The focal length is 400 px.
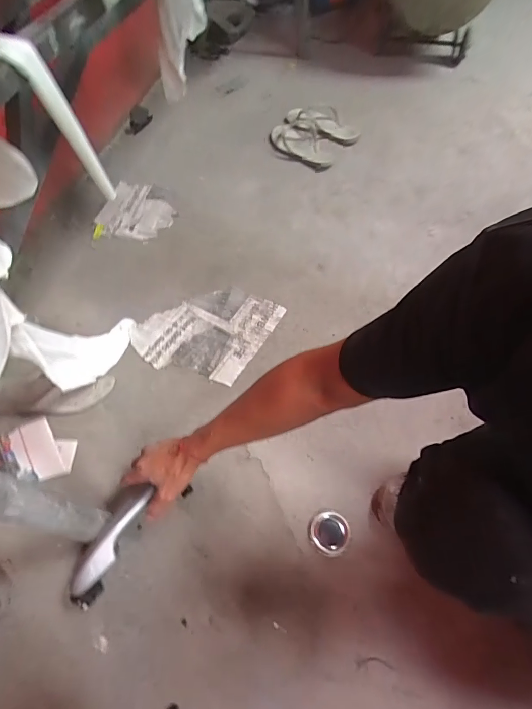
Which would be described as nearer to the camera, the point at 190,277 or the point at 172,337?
the point at 172,337

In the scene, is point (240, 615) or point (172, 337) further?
point (172, 337)

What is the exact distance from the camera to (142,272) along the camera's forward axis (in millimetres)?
967

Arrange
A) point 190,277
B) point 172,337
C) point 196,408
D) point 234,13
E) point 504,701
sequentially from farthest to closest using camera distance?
1. point 234,13
2. point 190,277
3. point 172,337
4. point 196,408
5. point 504,701

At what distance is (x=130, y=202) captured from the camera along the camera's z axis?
42.45 inches

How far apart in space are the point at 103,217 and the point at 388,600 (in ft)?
3.683

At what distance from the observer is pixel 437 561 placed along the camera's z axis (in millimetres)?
296

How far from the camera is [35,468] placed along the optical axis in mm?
679

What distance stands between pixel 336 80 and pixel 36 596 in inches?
62.78

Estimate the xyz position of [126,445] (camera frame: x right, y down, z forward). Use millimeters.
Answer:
(-250, 163, 710)

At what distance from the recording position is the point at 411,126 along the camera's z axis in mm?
1163

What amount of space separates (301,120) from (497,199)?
0.594 meters

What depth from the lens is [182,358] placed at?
2.633 feet

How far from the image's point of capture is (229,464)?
67.6 centimetres

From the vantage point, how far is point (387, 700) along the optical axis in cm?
52.2

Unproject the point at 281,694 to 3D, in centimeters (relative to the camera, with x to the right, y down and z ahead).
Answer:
(2.1, 45.4, 53.0)

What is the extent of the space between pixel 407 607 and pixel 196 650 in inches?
12.10

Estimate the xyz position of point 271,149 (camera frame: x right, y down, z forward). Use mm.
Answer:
(16, -606, 1176)

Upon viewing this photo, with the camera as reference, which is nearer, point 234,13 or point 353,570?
point 353,570

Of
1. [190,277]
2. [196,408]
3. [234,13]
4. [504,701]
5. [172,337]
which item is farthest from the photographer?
[234,13]

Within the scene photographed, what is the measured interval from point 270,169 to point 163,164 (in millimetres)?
394

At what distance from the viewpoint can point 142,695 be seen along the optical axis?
0.527 m

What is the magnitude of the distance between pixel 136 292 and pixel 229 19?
1176mm
